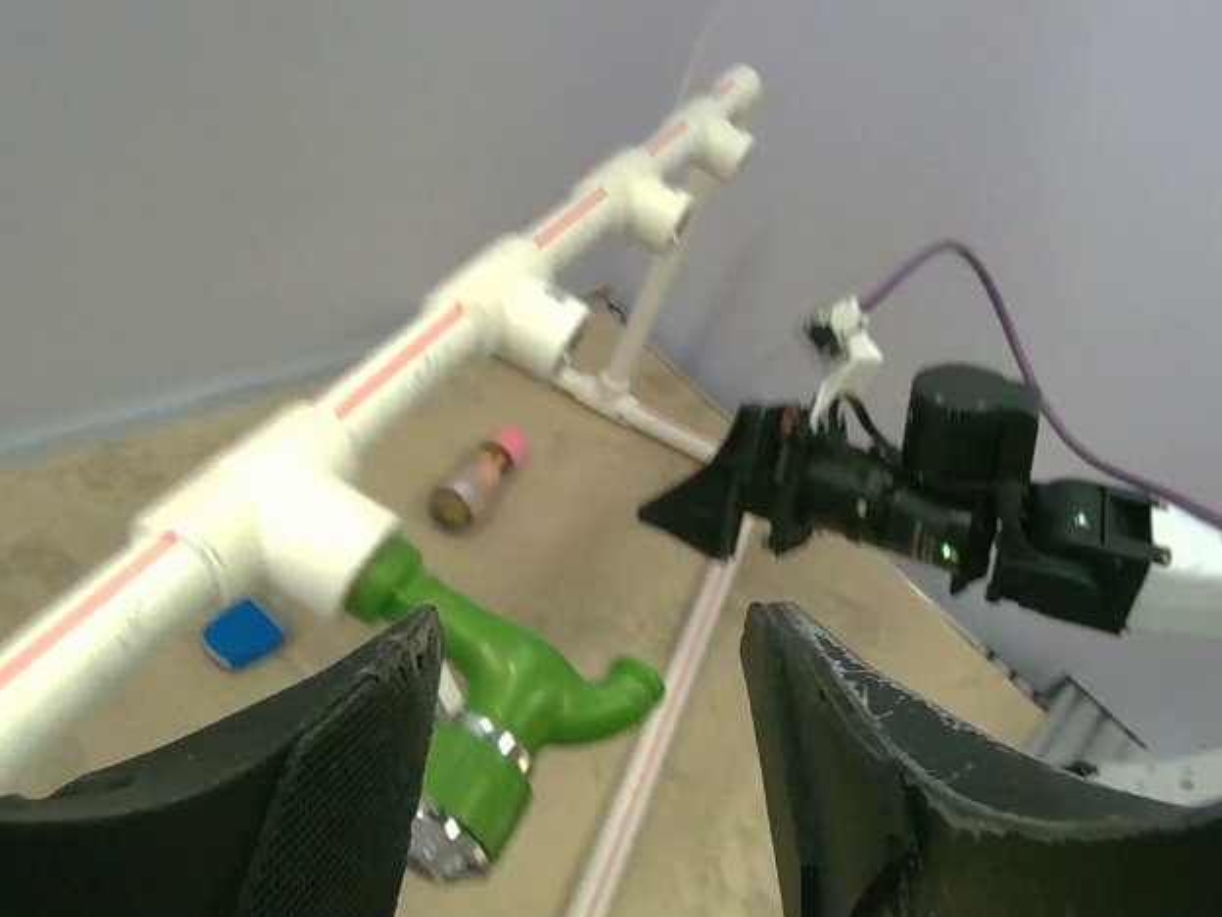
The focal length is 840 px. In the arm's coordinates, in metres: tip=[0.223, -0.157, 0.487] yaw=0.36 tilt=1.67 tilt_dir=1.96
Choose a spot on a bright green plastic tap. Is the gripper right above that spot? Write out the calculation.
Bright green plastic tap: at (529, 694)
Where the gripper would land: (491, 866)
Gap right in the picture ≈ 0.002 m
Gap up in the picture ≈ 0.046 m
Picture right, in the arm's axes = (cos(yaw), sin(yaw)) = (cos(0.36), sin(0.36)) = (0.936, 0.352)
Picture up, in the arm's axes = (-sin(yaw), cos(yaw)) = (-0.352, 0.936)
Move = gap right · picture right + gap up · picture up = 0.002 · (0.936, 0.352) + 0.046 · (-0.352, 0.936) = (-0.014, 0.044) m
Target = tip + move = (0.223, -0.157) + (-0.014, 0.044) = (0.209, -0.113) m
Length of the move = √((-0.014)² + 0.044²) = 0.046 m
Lined up (within 0.02 m)? 0.046 ≥ 0.02, so no
